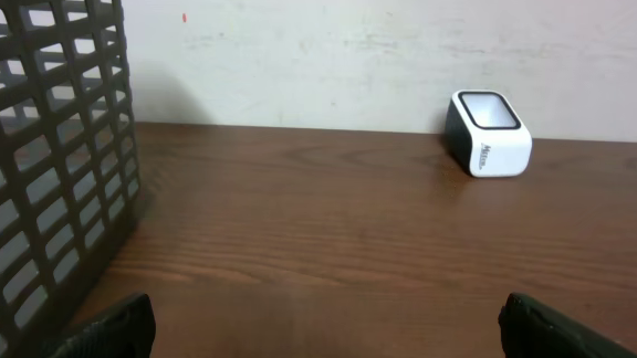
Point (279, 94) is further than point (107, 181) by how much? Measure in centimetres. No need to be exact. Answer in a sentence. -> That's about 29 centimeters.
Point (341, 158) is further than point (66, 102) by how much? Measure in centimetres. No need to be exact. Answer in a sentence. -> That's about 29 centimeters.
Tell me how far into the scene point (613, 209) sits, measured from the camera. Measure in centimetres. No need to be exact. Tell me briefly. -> About 44 centimeters.
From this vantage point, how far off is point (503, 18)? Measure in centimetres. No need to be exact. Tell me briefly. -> About 51 centimeters.
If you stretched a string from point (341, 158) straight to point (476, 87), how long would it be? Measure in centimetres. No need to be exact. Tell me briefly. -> Looks like 25 centimeters.
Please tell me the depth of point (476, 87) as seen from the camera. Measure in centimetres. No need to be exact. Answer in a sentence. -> It's roughly 57 centimeters from the lens.
